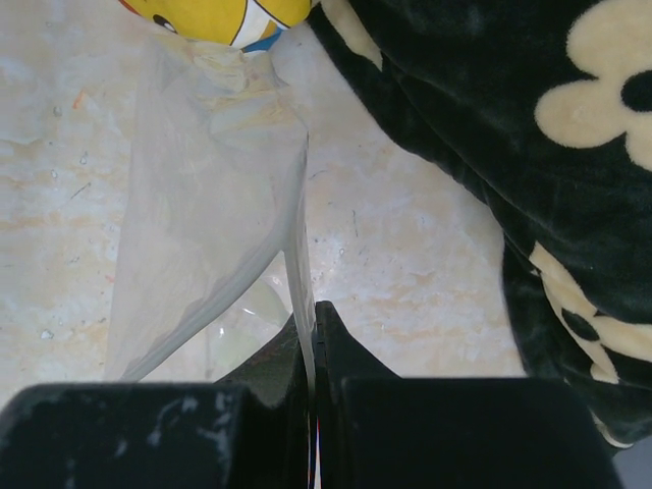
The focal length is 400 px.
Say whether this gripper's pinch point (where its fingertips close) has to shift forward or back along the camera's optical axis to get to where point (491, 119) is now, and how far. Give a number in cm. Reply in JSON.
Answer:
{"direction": "forward", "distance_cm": 12.0}

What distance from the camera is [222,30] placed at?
0.265 metres

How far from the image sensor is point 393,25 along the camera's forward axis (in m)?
0.291

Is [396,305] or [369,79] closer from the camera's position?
[369,79]

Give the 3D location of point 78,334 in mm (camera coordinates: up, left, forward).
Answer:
(-71, 203, 325)

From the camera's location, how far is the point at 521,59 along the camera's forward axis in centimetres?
23.0

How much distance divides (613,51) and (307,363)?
0.746 ft

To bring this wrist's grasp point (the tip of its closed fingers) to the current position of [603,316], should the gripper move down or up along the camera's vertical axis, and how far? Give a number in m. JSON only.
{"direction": "down", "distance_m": 0.032}

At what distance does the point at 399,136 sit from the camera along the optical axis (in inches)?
13.82

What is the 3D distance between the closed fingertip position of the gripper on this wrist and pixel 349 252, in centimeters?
21.8

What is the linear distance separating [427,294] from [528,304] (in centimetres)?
10.3

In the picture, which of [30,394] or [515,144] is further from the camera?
[515,144]

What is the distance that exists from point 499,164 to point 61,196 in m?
0.333

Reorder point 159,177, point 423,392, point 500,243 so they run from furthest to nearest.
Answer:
point 500,243, point 159,177, point 423,392

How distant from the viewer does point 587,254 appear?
0.903 ft

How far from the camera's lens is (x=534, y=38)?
0.219 meters

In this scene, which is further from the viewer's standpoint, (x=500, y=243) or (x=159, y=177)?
(x=500, y=243)

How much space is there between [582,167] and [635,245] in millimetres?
62

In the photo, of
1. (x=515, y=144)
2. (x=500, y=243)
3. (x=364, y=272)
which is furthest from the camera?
(x=500, y=243)

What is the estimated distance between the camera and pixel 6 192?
0.300 metres

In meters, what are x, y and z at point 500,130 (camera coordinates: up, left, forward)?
(0.079, -0.119, 0.270)

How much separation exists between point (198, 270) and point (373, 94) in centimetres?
21.3

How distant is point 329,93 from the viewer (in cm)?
34.1

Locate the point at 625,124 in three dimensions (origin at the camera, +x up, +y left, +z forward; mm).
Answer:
(67, -164, 216)

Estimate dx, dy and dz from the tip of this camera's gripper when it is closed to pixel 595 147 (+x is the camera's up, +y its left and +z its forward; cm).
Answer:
(7.9, -16.2, 8.2)

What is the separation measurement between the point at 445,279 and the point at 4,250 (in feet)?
1.235

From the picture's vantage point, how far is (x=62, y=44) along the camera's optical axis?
0.966 feet
